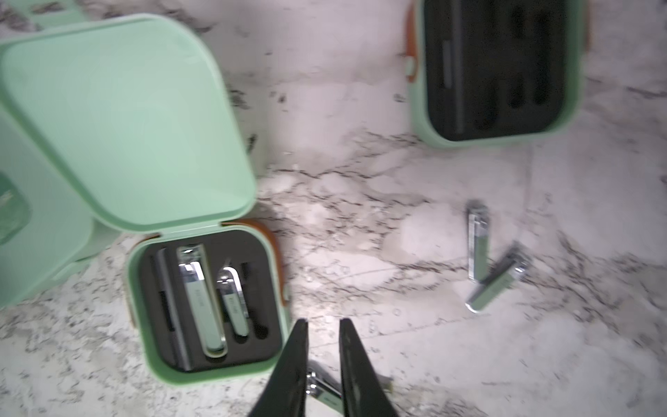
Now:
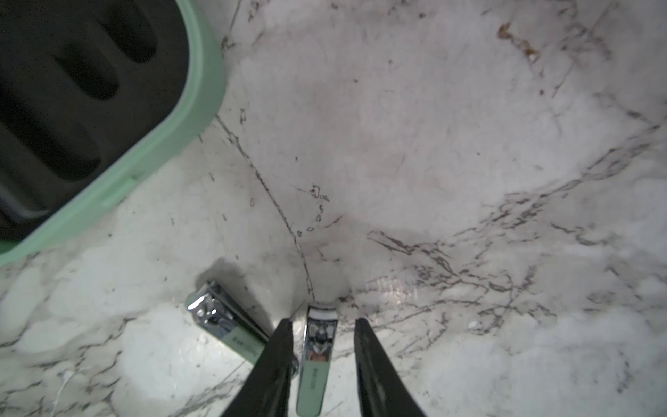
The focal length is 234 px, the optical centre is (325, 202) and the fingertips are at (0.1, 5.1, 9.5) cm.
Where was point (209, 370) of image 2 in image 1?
[441, 252]
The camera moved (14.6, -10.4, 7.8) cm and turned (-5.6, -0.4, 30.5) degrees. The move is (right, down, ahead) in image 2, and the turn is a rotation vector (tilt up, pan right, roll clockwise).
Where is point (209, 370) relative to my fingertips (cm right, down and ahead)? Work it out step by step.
In image 1: (441, 252)
Lens distortion: small
Corrected for the turn = (441, 252) rotated by (5.6, 0.4, -30.5) degrees = (446, 164)
Shift in x = 446 - 209 = 237 px
Pixels from centre = 446 - 325 = 121 px
Depth = (focal length × move right - pixels from centre × move ahead) / shift = (234 × 14.6 - 121 × 7.8) / 237 = (3416.4 - 943.8) / 237 = 2472.6 / 237 = 10.4 cm
Right of the camera ≈ -5.2 cm
Down from the camera ≈ 6.9 cm
From the fingertips = (right, down, depth) - fingertips = (-5.2, 6.9, 10.4) - (0.1, 5.1, 9.5) = (-5.3, 1.8, 0.9) cm
Would closing now pinch that exact spot? no
